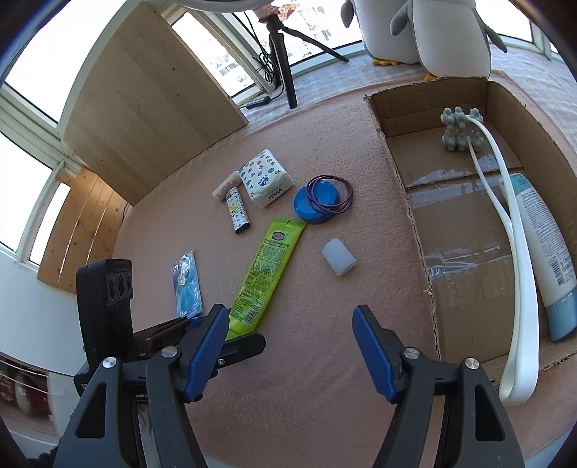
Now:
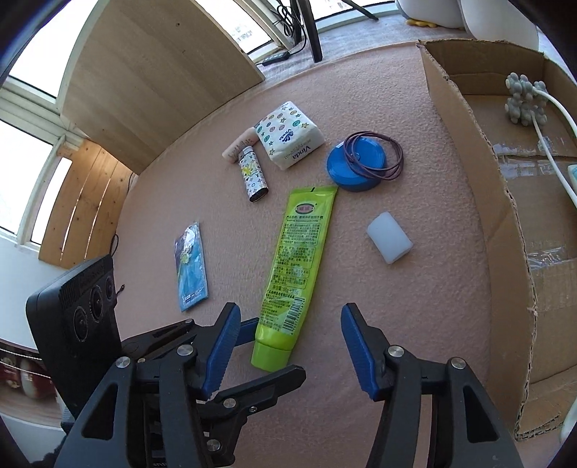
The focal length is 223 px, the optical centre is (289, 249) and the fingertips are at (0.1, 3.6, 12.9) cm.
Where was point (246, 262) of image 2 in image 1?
[233, 282]
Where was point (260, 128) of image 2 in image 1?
[243, 173]
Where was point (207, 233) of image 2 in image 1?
[200, 260]
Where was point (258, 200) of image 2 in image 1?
[242, 233]
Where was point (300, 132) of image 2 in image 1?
[274, 178]
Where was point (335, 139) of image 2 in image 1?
[302, 181]
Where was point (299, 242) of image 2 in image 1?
[269, 261]
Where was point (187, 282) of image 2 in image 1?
[184, 300]
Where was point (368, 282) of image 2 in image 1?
[325, 291]
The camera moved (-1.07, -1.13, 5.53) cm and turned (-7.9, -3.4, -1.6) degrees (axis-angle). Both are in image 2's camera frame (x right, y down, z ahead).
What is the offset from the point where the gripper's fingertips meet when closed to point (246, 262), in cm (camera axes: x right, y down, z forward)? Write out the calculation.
Match in image 1: (233, 282)
Lens distortion: too large to triangulate
Depth: about 21.1 cm
Right of the camera = (x - centre x) * depth / focal length = (246 - 289) * 21.1 / 223 = -4.1 cm
Down from the camera = (y - centre y) * depth / focal length = (262 - 249) * 21.1 / 223 = 1.2 cm
From the fingertips = (right, down, depth) - fingertips = (-4.1, 1.2, 21.1) - (0.1, 3.6, 12.9) = (-4.2, -2.4, 8.2) cm
Is that point where the fingertips would close? no
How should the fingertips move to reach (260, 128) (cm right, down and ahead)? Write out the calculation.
Match in image 1: (243, 173)
Lens distortion: too large to triangulate
Depth: about 21.7 cm
Right of the camera: about -3.2 cm
Down from the camera: about -13.4 cm
From the fingertips = (right, down, depth) - fingertips = (-3.2, -13.4, 21.7) - (0.1, 3.6, 12.9) = (-3.3, -17.0, 8.8) cm
Is that point where the fingertips would close? no
